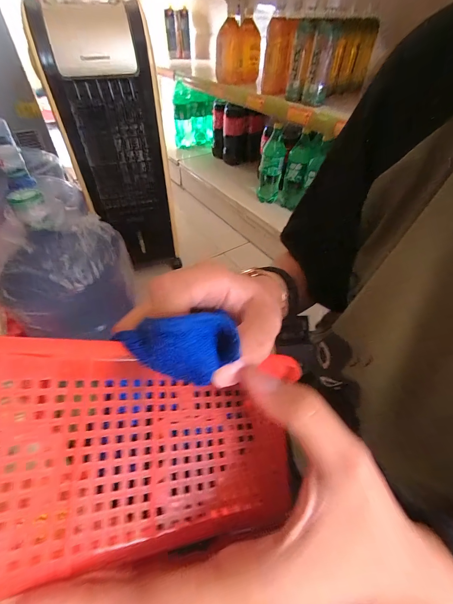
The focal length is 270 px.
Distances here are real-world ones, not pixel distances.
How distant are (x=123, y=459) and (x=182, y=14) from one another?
7.171ft

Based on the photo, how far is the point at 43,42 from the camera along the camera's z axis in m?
0.58

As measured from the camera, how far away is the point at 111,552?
0.332 feet

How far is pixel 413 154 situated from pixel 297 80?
2.681ft

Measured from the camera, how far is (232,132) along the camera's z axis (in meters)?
1.30

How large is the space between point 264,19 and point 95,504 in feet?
7.14

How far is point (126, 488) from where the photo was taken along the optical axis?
0.11 metres

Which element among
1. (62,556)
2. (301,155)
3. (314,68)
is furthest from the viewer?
(301,155)

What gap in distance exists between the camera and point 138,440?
11.7 cm

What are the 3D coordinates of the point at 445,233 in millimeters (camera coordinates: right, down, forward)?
(138, -44, 175)

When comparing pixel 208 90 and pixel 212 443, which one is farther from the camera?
pixel 208 90

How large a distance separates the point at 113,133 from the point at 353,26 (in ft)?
2.54

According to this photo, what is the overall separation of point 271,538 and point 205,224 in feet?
5.18

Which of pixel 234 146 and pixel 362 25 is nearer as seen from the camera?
pixel 362 25

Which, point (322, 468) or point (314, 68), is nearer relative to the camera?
point (322, 468)

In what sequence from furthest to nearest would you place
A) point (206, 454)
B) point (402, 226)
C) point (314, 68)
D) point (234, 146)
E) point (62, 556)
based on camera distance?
point (234, 146)
point (314, 68)
point (402, 226)
point (206, 454)
point (62, 556)

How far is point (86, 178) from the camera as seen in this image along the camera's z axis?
0.78 metres

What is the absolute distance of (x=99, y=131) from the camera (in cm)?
71.7

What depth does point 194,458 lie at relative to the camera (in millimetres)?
126

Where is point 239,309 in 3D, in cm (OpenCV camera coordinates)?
(0.7, 0.4, 15.6)

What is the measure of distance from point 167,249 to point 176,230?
57.9cm

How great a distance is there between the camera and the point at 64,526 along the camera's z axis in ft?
0.32

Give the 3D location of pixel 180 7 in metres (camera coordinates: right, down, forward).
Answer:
(-0.256, -1.645, 1.462)
